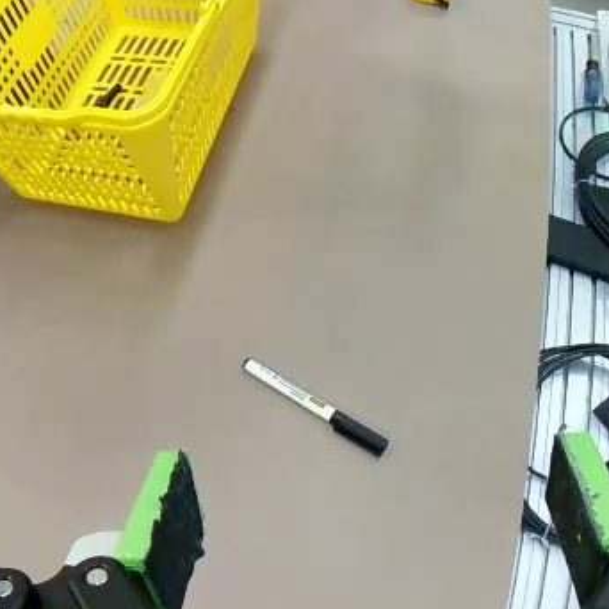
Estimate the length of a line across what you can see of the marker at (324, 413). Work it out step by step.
Actual size ≈ 13.5 cm
Opposite edges: (244, 365), (383, 449)
Apparent size = sqrt((383 - 244)^2 + (449 - 365)^2) = 162 px
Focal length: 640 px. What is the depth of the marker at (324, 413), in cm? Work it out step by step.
Distance from the camera = focal length * actual size / apparent size = 640 * 13.5 / 162 = 53.3 cm
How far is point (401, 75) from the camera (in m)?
0.721
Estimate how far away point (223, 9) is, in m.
0.510
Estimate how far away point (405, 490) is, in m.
0.486
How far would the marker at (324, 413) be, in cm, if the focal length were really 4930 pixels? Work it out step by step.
Distance from the camera = focal length * actual size / apparent size = 4930 * 13.5 / 162 = 410.8 cm
